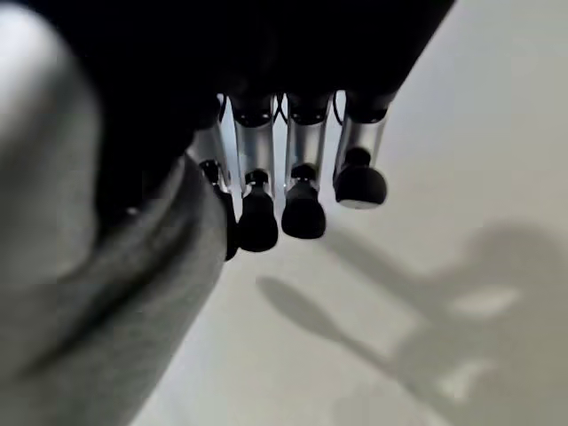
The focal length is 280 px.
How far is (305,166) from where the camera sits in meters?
0.13

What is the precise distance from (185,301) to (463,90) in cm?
28.3

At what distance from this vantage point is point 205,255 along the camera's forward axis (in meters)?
0.08

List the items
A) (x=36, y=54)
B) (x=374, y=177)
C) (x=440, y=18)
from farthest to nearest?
(x=374, y=177), (x=440, y=18), (x=36, y=54)

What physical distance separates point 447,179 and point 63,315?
26.4cm

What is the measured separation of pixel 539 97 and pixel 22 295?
13.19 inches

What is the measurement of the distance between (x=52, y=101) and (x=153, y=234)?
30 millimetres

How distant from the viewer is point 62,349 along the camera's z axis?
0.06 meters

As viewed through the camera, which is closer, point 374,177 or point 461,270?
point 374,177

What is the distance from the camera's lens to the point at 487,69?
0.775ft

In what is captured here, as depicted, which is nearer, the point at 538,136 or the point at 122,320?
the point at 122,320

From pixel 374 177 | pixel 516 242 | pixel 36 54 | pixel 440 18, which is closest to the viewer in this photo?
pixel 36 54

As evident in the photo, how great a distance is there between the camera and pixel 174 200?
0.07 metres

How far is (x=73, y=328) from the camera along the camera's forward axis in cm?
6.1

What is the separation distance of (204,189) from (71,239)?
0.103 ft

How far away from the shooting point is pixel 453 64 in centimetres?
24.3

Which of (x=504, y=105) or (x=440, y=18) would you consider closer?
(x=440, y=18)

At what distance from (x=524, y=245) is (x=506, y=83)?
13.4 cm

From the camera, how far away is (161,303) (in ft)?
0.24

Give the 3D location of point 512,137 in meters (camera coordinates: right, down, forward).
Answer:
(0.194, -0.072, 0.225)

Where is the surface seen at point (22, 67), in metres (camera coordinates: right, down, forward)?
(-0.042, -0.027, 0.047)

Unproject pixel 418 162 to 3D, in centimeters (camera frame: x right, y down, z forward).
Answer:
(12.6, -5.4, 24.0)

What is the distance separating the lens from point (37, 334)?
5.6cm
